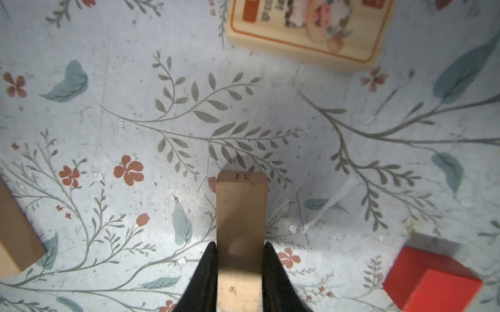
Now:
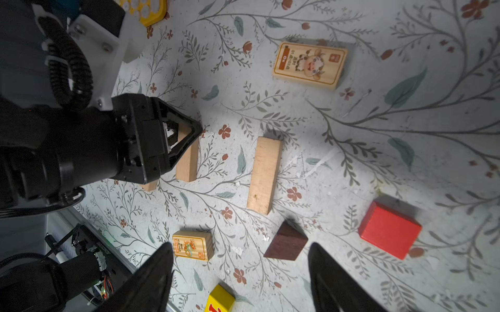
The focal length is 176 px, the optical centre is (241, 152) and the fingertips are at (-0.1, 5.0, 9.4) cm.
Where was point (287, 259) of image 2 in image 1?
out of view
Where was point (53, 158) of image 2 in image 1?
out of view
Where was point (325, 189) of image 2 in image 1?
[337, 242]
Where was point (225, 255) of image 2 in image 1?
out of view
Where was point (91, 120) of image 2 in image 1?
out of view
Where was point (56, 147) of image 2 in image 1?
out of view
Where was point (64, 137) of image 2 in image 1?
out of view
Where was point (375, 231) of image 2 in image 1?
[422, 299]
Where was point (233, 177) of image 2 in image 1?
[171, 252]
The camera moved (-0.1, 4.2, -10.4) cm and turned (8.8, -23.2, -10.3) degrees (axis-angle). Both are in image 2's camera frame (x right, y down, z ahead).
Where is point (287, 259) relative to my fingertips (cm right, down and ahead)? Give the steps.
Same point in image 1: out of view, so can't triangulate
Depth by eye: about 18.2 cm
Right of the camera: about 4.8 cm
Down from the camera: about 10.4 cm
From the fingertips = (right, down, depth) - fingertips = (4.8, 10.4, 18.2) - (-0.1, 5.0, 9.4) = (4.9, 5.4, 8.8) cm
Would the fingertips close on that exact spot? no
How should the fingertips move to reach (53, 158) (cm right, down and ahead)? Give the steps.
Same point in image 1: out of view, so can't triangulate
Depth by eye: about 10.7 cm
Right of the camera = (x - centre x) * depth / focal length = (53 - 241) * 10.7 / 176 = -11.4 cm
Down from the camera = (y - centre y) * depth / focal length = (158 - 152) * 10.7 / 176 = 0.4 cm
From the fingertips = (right, down, depth) - fingertips = (-11.4, 0.4, 10.7) - (-0.1, 5.0, 9.4) = (-11.3, -4.6, 1.3) cm
Would the fingertips close on that exact spot? no
